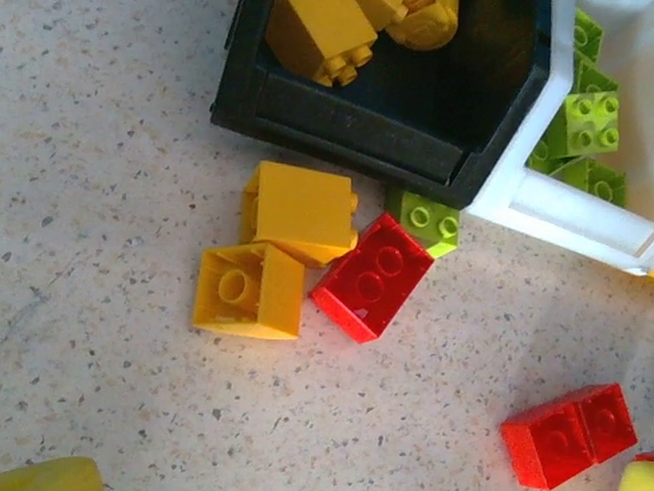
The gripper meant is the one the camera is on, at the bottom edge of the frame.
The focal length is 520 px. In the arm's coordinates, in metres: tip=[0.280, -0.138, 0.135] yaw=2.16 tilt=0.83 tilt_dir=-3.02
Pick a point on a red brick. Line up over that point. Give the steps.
Red brick: at (374, 277)
Where the gripper would land: (217, 454)
Gap right in the image ~ 0.057 m
Gap up in the image ~ 0.073 m
Image right, in the arm's axes = (cos(yaw), sin(yaw)) = (cos(2.16), sin(2.16)) = (-0.556, 0.831)
Image up, in the arm's axes = (-sin(yaw), cos(yaw)) = (-0.831, -0.556)
Move = gap right * image right + gap up * image up = 0.057 * (-0.556, 0.831) + 0.073 * (-0.831, -0.556) = (-0.092, 0.007) m
Goal = tip + move = (0.280, -0.138) + (-0.092, 0.007) = (0.188, -0.131) m
Length of the move = sqrt((-0.092)**2 + 0.007**2) = 0.092 m
Lined up before moving (within 0.02 m)? 0.092 >= 0.02, so no
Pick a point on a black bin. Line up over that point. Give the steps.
Black bin: at (365, 116)
Where the gripper would land: (217, 454)
Gap right in the image ~ 0.042 m
Gap up in the image ~ 0.133 m
Image right, in the arm's axes = (cos(yaw), sin(yaw)) = (cos(2.16), sin(2.16)) = (-0.556, 0.831)
Image up, in the arm's axes = (-sin(yaw), cos(yaw)) = (-0.831, -0.556)
Move = gap right * image right + gap up * image up = 0.042 * (-0.556, 0.831) + 0.133 * (-0.831, -0.556) = (-0.134, -0.039) m
Goal = tip + move = (0.280, -0.138) + (-0.134, -0.039) = (0.146, -0.177) m
Length of the move = sqrt((-0.134)**2 + (-0.039)**2) = 0.140 m
Lined up before moving (within 0.02 m)? 0.140 >= 0.02, so no
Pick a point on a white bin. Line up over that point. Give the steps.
White bin: at (593, 231)
Where the gripper would land: (217, 454)
Gap right in the image ~ 0.171 m
Gap up in the image ~ 0.106 m
Image right, in the arm's axes = (cos(yaw), sin(yaw)) = (cos(2.16), sin(2.16)) = (-0.556, 0.831)
Image up, in the arm's axes = (-sin(yaw), cos(yaw)) = (-0.831, -0.556)
Move = gap right * image right + gap up * image up = 0.171 * (-0.556, 0.831) + 0.106 * (-0.831, -0.556) = (-0.183, 0.083) m
Goal = tip + move = (0.280, -0.138) + (-0.183, 0.083) = (0.097, -0.055) m
Length of the move = sqrt((-0.183)**2 + 0.083**2) = 0.201 m
Lined up before moving (within 0.02 m)? 0.201 >= 0.02, so no
